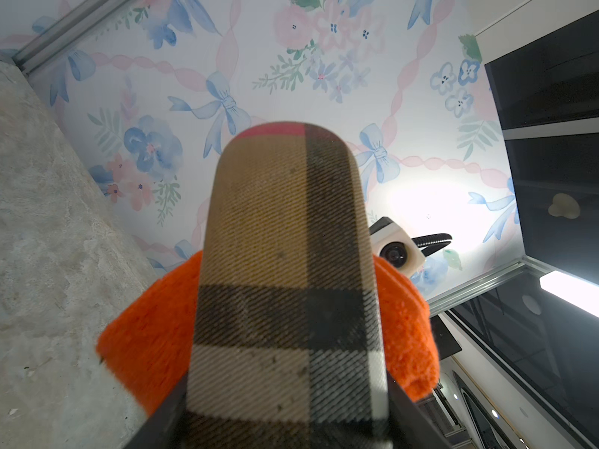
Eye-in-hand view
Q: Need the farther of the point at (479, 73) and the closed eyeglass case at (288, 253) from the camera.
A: The point at (479, 73).
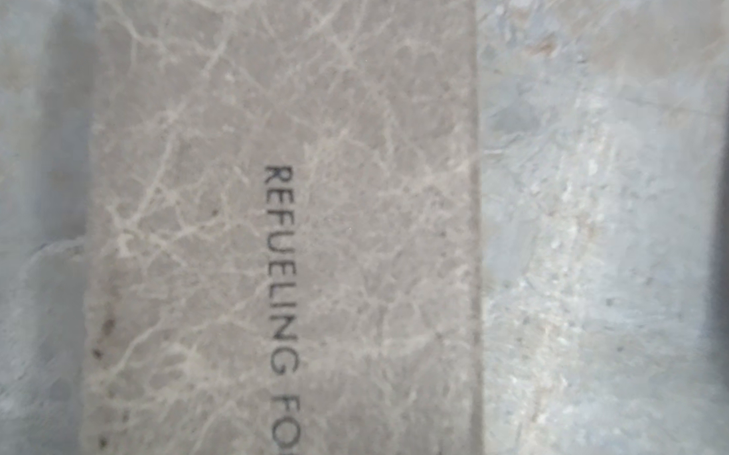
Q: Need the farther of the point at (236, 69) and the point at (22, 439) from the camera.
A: The point at (22, 439).
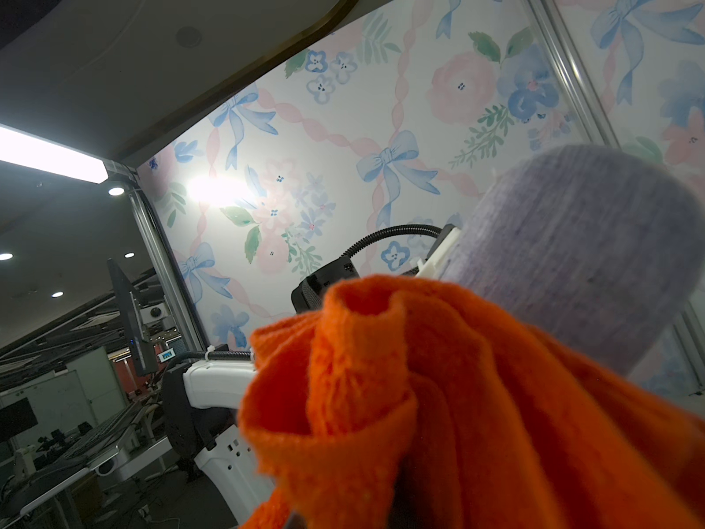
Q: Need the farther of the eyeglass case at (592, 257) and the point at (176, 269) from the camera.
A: The point at (176, 269).
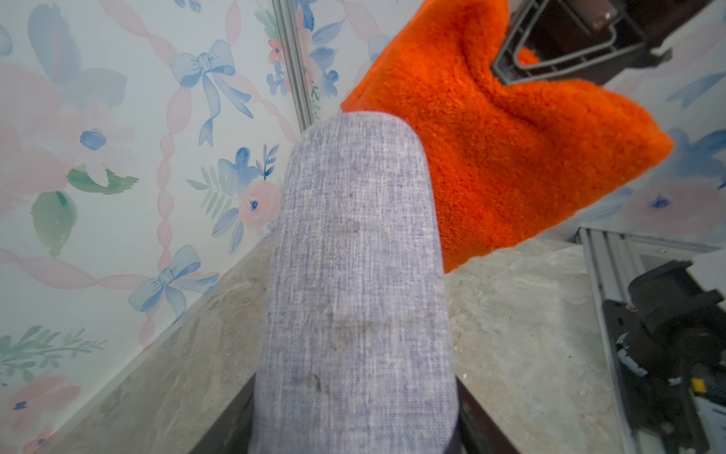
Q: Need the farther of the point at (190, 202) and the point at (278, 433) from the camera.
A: The point at (190, 202).
